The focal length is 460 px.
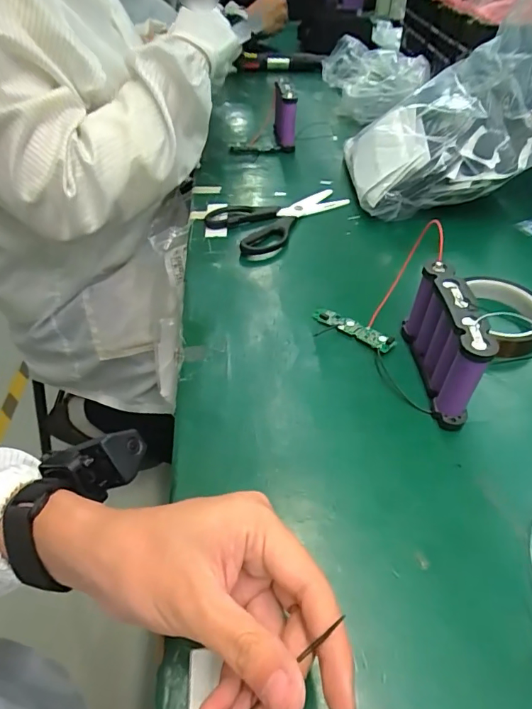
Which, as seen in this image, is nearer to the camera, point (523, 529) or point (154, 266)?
point (523, 529)

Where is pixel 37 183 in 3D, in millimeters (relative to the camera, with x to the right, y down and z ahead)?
(-242, -181, 484)

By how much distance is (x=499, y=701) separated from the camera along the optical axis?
0.764ft

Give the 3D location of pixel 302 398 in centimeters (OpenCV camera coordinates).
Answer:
(3.0, 3.6, 37.4)

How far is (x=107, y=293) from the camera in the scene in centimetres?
72.1

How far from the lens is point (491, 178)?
529 millimetres

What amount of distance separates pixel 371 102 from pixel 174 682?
0.856 meters

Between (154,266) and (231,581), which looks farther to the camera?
(154,266)

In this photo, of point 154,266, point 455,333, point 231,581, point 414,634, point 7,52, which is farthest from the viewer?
point 154,266

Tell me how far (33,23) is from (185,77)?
0.163 meters

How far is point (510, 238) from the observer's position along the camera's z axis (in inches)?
22.28

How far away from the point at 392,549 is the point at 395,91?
2.419 feet

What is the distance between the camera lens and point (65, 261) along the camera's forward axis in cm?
65.9

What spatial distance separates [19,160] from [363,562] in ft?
1.618

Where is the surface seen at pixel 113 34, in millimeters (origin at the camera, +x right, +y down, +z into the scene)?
(-217, -456, 650)

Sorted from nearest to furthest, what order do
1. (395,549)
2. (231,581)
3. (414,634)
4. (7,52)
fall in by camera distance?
(231,581) < (414,634) < (395,549) < (7,52)

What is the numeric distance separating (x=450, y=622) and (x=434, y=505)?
0.232 feet

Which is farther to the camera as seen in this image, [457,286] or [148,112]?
[148,112]

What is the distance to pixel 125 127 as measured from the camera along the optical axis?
0.506 meters

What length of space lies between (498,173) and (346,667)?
53.3 cm

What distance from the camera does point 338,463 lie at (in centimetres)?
33.2

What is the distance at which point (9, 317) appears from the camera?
0.821m

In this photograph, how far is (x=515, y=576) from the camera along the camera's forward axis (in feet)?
0.907
